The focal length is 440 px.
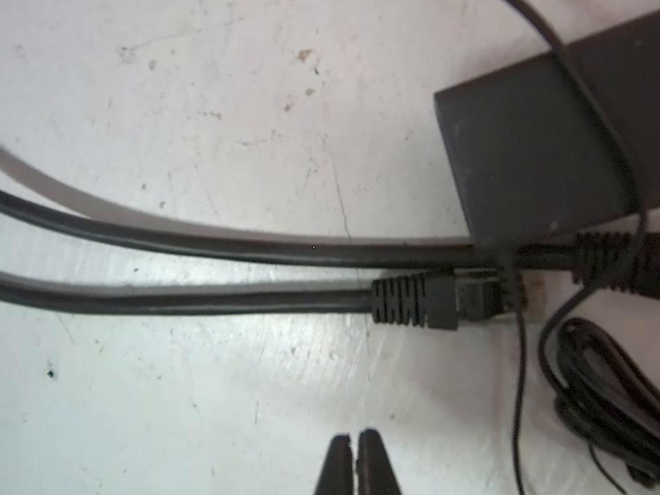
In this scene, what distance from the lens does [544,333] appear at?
0.113 m

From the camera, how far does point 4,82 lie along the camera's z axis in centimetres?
14.2

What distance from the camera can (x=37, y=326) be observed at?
0.154m

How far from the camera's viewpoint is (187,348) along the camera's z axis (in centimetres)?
14.1

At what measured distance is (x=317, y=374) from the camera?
0.132 m

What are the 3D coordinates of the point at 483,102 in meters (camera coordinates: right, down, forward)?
(0.032, -0.029, 0.088)

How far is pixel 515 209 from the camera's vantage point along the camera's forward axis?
0.090m

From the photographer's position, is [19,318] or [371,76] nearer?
[371,76]

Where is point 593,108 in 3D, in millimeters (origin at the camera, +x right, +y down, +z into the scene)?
(53, -26, 82)

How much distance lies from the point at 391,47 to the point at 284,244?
0.192 feet

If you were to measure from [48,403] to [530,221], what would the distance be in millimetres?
163

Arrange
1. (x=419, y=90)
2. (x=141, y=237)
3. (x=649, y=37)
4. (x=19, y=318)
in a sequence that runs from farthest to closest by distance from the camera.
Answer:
(x=19, y=318) > (x=141, y=237) > (x=419, y=90) > (x=649, y=37)

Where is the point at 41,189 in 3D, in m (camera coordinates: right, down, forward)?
(-0.093, -0.018, 0.145)

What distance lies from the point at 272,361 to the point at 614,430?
0.296 feet

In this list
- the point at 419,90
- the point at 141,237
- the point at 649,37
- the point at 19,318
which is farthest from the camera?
the point at 19,318

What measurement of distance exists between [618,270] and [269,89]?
0.322 ft

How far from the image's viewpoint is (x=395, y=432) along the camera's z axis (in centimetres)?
12.9

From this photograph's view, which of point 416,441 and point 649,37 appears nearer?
point 649,37

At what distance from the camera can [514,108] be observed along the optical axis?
0.087 m

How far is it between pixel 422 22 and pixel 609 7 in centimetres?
4.4

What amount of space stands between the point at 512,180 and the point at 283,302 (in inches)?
2.76

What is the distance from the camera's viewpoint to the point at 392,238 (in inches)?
4.69

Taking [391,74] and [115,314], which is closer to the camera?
[391,74]
